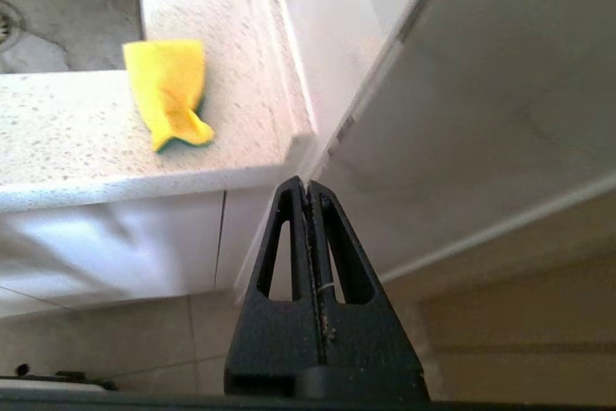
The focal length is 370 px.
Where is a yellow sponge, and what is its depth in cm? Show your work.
Pixel: (166, 61)
Endpoints: (134, 98), (202, 87)
Span in pixels = √((202 - 134)² + (98 - 87)²) = 69 px
Actual span ≈ 4.9 cm
Distance from the camera = focal length · actual span / span in pixels = 370 · 4.9 / 69 = 26.3 cm
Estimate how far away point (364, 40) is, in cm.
19.1
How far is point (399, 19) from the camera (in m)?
0.161
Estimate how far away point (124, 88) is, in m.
0.277
